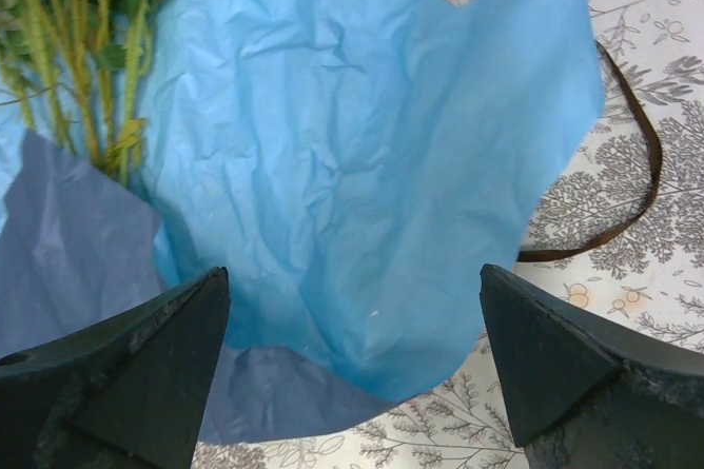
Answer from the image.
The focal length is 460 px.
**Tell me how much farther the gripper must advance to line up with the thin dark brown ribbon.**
approx. 0.082 m

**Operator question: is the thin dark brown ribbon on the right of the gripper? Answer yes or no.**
yes

